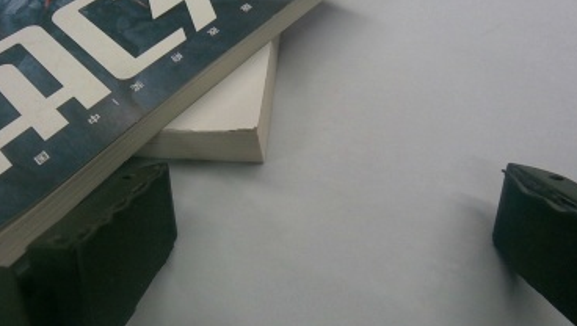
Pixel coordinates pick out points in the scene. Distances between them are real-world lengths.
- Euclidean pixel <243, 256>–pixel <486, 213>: 7 cm
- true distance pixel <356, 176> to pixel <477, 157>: 4 cm
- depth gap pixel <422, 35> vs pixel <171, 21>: 3 cm
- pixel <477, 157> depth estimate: 11 cm
